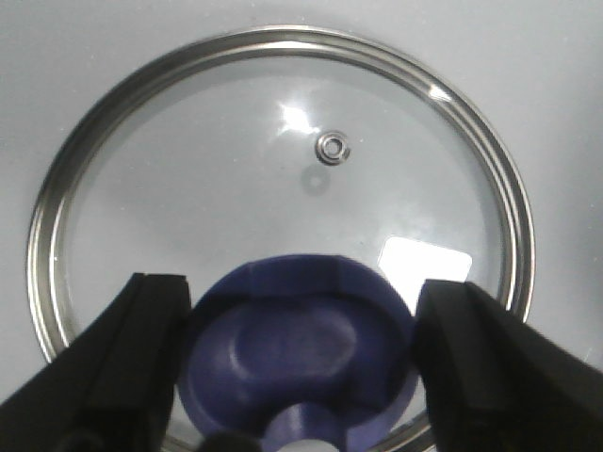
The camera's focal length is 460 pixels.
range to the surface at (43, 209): 0.155 m
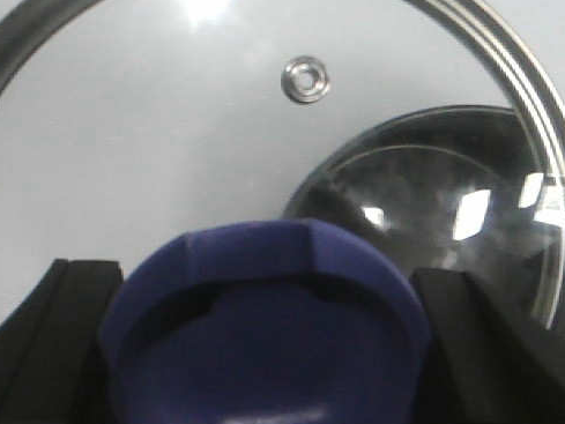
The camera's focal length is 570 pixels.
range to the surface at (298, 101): 0.315 m
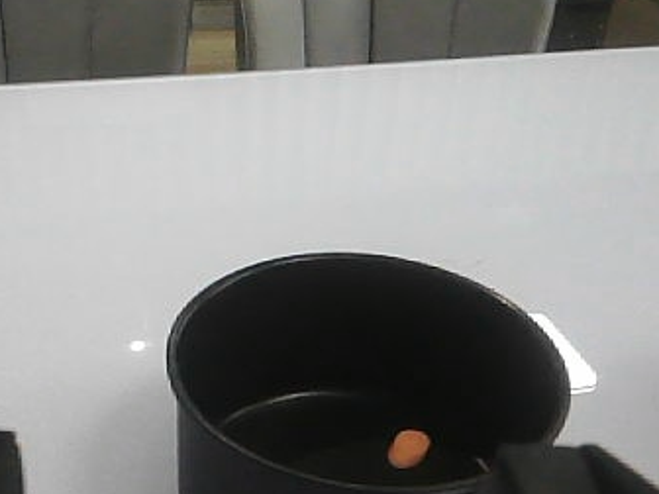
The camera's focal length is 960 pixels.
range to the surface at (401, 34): 1.455 m
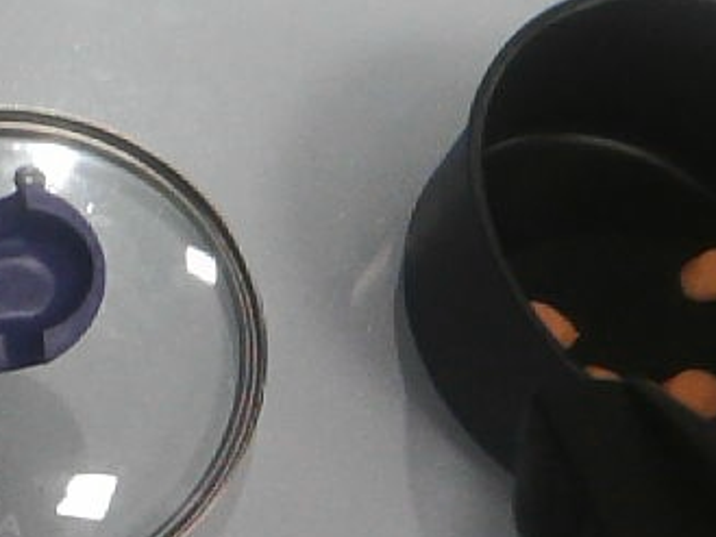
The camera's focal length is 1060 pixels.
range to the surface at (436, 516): 0.357 m
